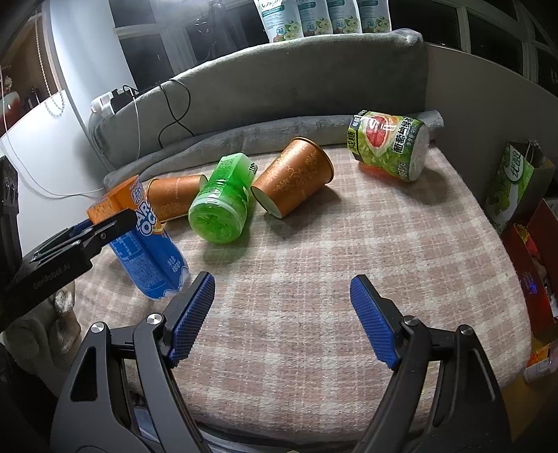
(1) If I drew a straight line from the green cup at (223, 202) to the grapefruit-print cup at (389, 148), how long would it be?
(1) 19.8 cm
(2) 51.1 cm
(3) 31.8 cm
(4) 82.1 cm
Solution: (1)
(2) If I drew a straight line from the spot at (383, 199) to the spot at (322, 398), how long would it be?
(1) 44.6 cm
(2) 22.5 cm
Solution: (2)
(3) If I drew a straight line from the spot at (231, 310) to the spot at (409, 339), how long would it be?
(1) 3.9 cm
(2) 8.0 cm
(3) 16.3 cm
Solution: (3)
